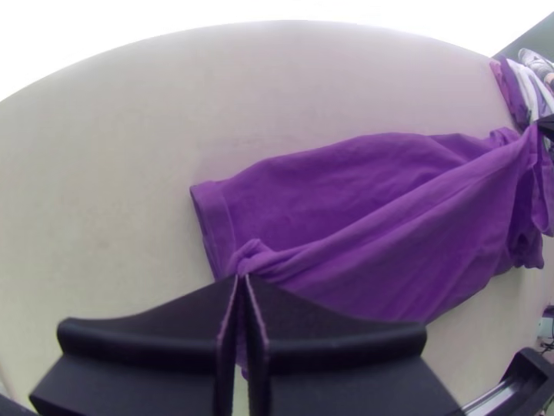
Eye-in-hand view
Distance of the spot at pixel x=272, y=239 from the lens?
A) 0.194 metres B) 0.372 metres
A)
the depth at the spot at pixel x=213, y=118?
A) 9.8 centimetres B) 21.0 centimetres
B)
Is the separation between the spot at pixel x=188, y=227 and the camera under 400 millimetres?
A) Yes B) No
A)
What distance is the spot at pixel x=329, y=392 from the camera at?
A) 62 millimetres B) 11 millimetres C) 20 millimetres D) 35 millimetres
D)
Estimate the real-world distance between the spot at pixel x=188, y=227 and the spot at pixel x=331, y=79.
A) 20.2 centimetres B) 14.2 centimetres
A)
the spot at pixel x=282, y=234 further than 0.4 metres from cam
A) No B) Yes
A)
